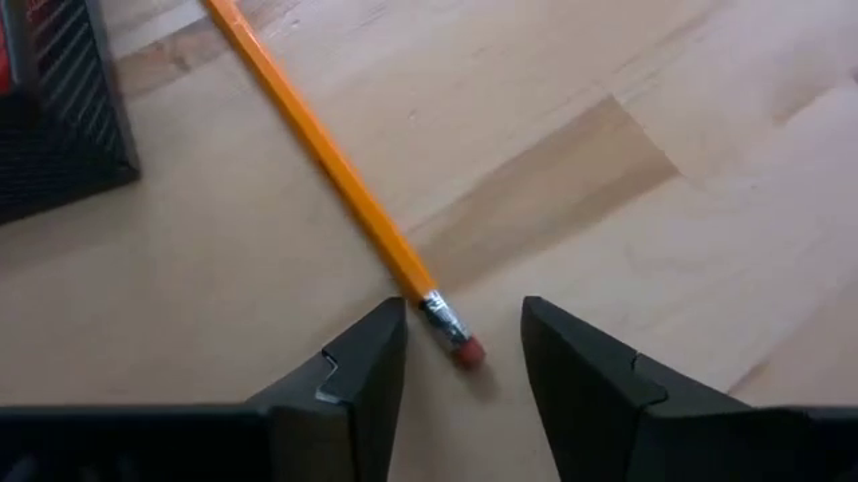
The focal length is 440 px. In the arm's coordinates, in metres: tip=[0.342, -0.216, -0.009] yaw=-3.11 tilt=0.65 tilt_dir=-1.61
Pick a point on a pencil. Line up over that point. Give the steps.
Pencil: at (418, 287)
Going straight down, the gripper lands at: (471, 320)
Offset right in the image ≈ -0.013 m
Offset up in the image ≈ 0.008 m
Image right, in the arm's axes = (cos(yaw), sin(yaw)) = (cos(-3.11), sin(-3.11)) = (-1.000, -0.032)
Image up, in the arm's axes = (-sin(yaw), cos(yaw)) = (0.032, -1.000)
Move = offset right · image right + offset up · image up = -0.013 · (-1.000, -0.032) + 0.008 · (0.032, -1.000) = (0.013, -0.008) m
New position = tip + move = (0.342, -0.216) + (0.013, -0.008) = (0.355, -0.224) m
Length of the move = √(0.013² + (-0.008)²) = 0.015 m
Lined up before the move (within 0.02 m)? 0.015 < 0.02, so yes
